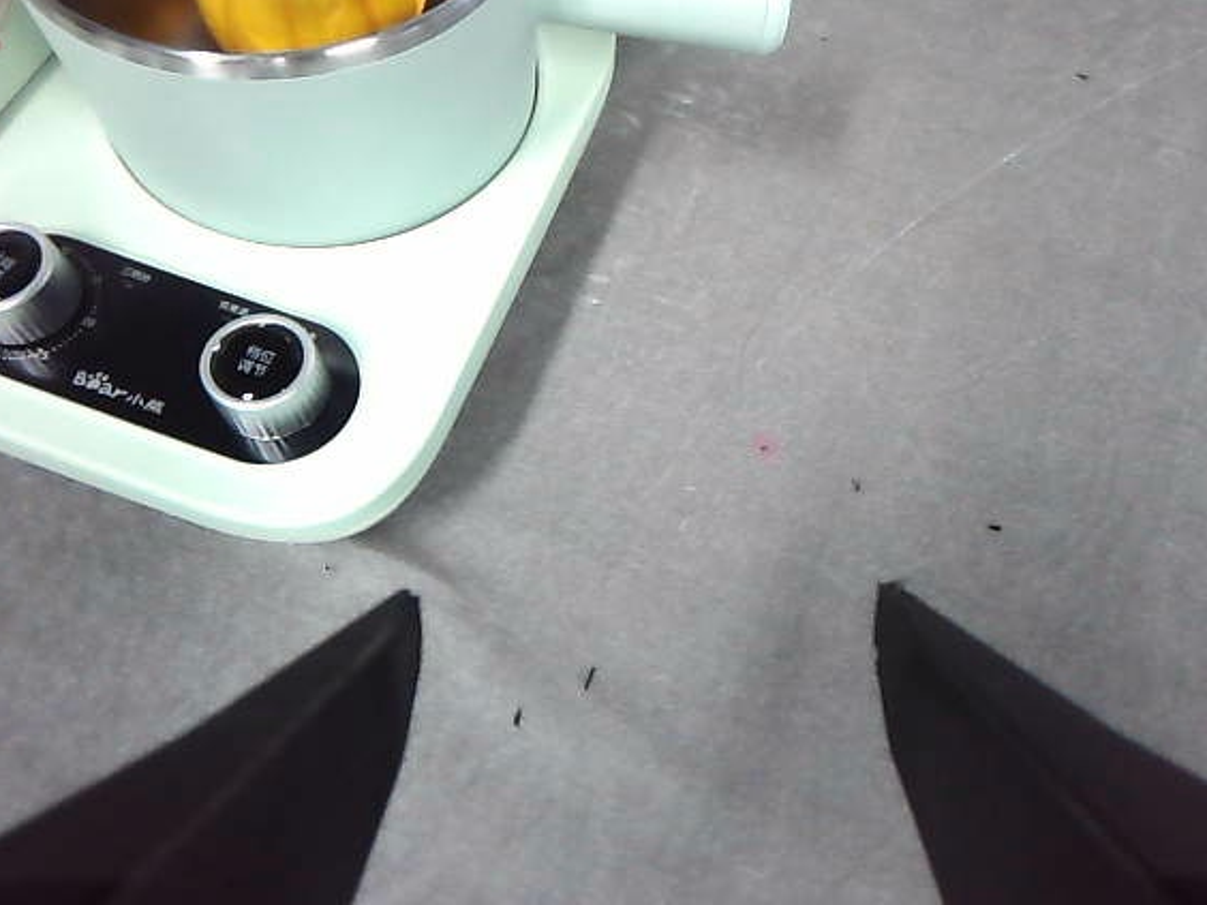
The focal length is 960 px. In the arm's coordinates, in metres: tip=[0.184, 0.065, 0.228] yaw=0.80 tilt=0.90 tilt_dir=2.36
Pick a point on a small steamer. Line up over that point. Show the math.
Small steamer: at (304, 116)
Going straight down, the gripper lands at: (625, 822)
Error right in the image ≈ -0.096 m
Error up in the image ≈ 0.166 m
Image right, in the arm's axes = (cos(yaw), sin(yaw)) = (cos(0.80), sin(0.80)) = (0.697, 0.717)
Image up, in the arm's axes = (-sin(yaw), cos(yaw)) = (-0.717, 0.697)
Move = error right × image right + error up × image up = -0.096 × (0.697, 0.717) + 0.166 × (-0.717, 0.697) = (-0.186, 0.047) m
Target = tip + move = (0.184, 0.065) + (-0.186, 0.047) = (-0.002, 0.112) m
Distance to move = √((-0.186)² + 0.047²) = 0.192 m
Lined up to begin with (within 0.02 m)? 0.192 ≥ 0.02, so no
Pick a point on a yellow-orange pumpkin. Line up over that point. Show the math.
Yellow-orange pumpkin: at (307, 16)
Going straight down, the gripper lands at: (625, 822)
Error right in the image ≈ -0.111 m
Error up in the image ≈ 0.229 m
Image right, in the arm's axes = (cos(yaw), sin(yaw)) = (cos(0.80), sin(0.80)) = (0.697, 0.717)
Image up, in the arm's axes = (-sin(yaw), cos(yaw)) = (-0.717, 0.697)
Move = error right × image right + error up × image up = -0.111 × (0.697, 0.717) + 0.229 × (-0.717, 0.697) = (-0.242, 0.080) m
Target = tip + move = (0.184, 0.065) + (-0.242, 0.080) = (-0.058, 0.145) m
Distance to move = √((-0.242)² + 0.080²) = 0.255 m
Lined up to begin with (within 0.02 m)? 0.255 ≥ 0.02, so no
